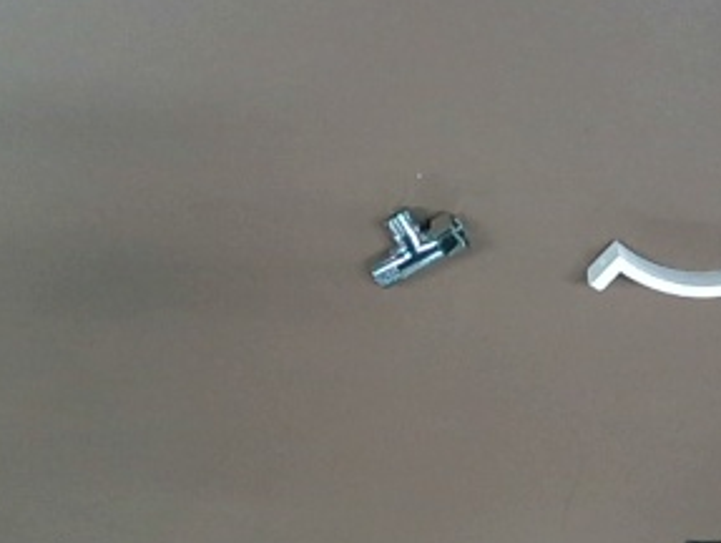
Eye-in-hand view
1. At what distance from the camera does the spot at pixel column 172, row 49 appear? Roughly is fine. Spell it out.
Five hundred sixty-four millimetres.
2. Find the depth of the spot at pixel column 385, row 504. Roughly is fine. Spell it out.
Six hundred twenty-nine millimetres.
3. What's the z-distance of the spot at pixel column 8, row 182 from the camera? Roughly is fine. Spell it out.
Six hundred two millimetres.
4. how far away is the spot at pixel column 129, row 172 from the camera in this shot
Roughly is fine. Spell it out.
Five hundred ninety millimetres.
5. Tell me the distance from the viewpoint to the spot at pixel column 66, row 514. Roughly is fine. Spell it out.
Six hundred sixty-two millimetres.
